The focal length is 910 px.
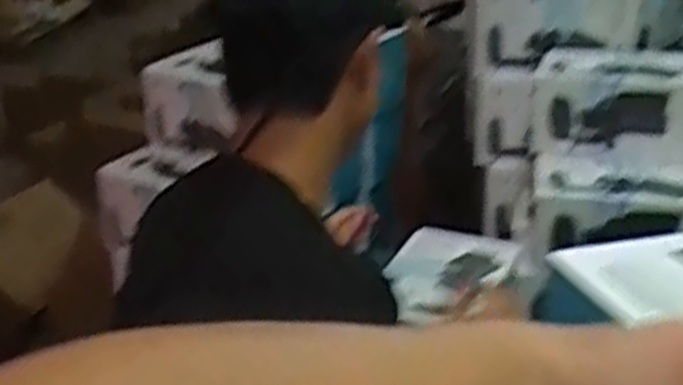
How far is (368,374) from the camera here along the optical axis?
0.33 metres

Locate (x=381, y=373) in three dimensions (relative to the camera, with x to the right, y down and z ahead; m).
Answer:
(0.014, 0.065, 0.327)

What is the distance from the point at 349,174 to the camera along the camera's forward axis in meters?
1.75

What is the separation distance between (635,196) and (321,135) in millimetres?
489

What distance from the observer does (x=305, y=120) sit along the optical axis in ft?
3.05

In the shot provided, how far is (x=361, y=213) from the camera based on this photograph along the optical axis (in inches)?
53.45

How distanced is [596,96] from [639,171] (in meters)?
0.12

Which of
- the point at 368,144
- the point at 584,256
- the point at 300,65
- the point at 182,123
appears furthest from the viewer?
the point at 368,144

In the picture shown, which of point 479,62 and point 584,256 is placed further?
point 479,62

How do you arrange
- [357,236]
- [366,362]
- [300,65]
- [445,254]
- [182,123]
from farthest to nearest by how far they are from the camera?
[182,123] → [357,236] → [445,254] → [300,65] → [366,362]

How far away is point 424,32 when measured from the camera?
258.7 centimetres

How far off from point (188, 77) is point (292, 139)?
634 millimetres

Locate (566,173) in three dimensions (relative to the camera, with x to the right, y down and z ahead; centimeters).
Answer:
(31.0, -2.6, 128.4)

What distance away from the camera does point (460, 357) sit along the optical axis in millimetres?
337

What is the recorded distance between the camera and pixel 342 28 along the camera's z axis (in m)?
0.92

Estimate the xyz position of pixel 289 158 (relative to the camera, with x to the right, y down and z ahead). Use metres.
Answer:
(-0.053, -0.035, 0.927)

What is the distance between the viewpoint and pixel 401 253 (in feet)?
4.16

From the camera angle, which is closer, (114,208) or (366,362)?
(366,362)

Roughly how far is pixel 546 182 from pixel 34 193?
1460 mm

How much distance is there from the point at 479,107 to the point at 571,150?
0.770 feet

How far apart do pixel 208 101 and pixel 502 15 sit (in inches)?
19.31

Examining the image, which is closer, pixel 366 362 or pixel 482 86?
pixel 366 362

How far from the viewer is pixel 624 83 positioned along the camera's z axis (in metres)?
1.28
